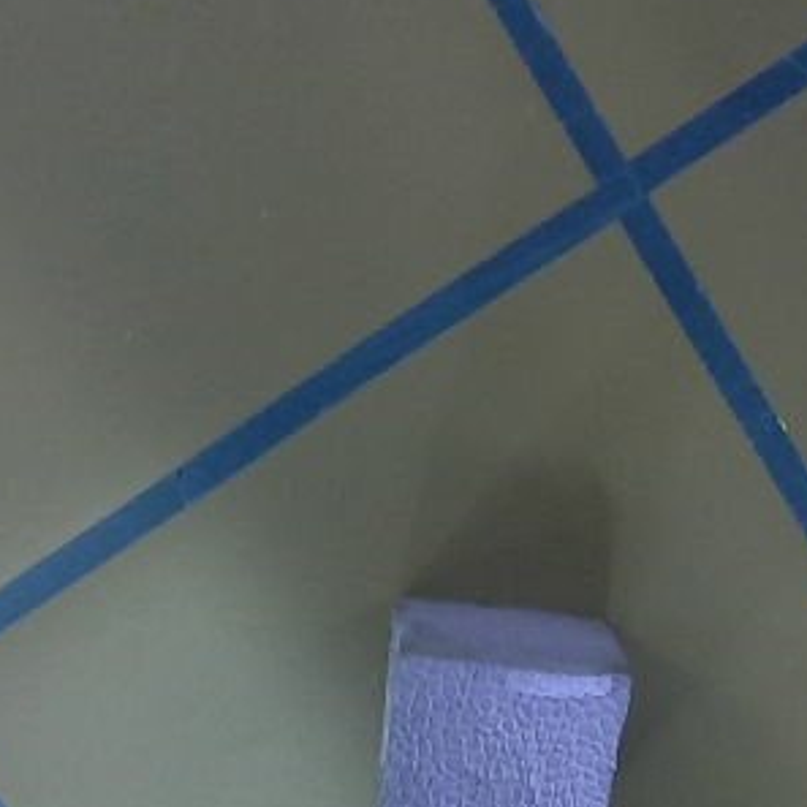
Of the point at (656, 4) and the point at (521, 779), the point at (656, 4) is lower.
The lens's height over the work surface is 34.3 centimetres.
